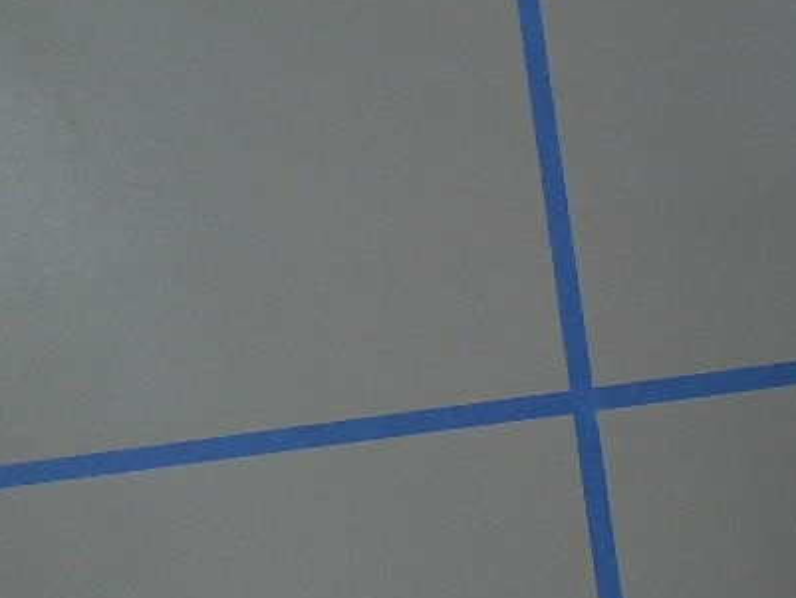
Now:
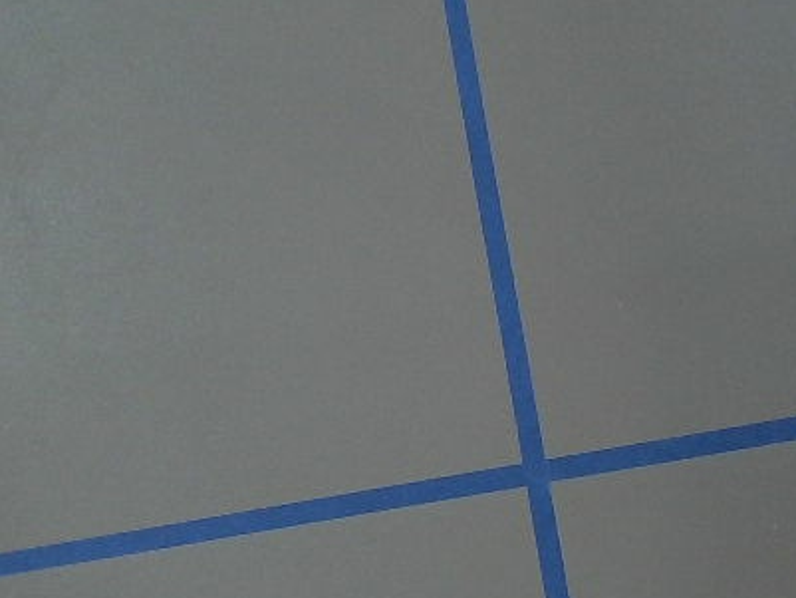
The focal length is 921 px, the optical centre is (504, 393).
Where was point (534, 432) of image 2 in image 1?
[583, 361]
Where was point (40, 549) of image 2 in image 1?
[76, 458]
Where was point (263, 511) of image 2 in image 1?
[304, 429]
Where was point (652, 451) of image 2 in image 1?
[701, 384]
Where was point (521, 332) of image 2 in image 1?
[572, 259]
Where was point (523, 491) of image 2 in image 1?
[569, 418]
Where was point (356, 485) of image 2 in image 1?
[399, 406]
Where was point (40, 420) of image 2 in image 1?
[80, 328]
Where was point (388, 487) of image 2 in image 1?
[431, 409]
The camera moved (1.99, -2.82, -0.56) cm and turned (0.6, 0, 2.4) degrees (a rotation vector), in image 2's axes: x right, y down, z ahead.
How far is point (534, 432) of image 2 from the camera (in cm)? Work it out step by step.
Match in image 1: (583, 361)
Lens distortion: small
Without the rotation = (583, 361) rotated by (-0.6, 0, -2.4) degrees = (582, 367)
Shift in y = 367 - 432 = -65 px
Pixels from centre = 367 - 393 = -26 px
Depth = (focal length × move down - pixels from centre × move ahead) / shift = (921 × (-2.82) - (-26) × (-0.56)) / (-65) = (-2597.22 - 14.56) / (-65) = -2611.78 / (-65) = 40.2 cm
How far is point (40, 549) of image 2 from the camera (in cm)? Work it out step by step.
Match in image 1: (76, 458)
Lens distortion: small
Without the rotation = (76, 458) rotated by (-0.6, 0, -2.4) degrees = (79, 486)
Shift in y = 486 - 549 = -63 px
Pixels from centre = 486 - 393 = 93 px
Depth = (focal length × move down - pixels from centre × move ahead) / shift = (921 × (-2.82) - 93 × (-0.56)) / (-63) = (-2597.22 - (-52.08)) / (-63) = -2545.14 / (-63) = 40.4 cm
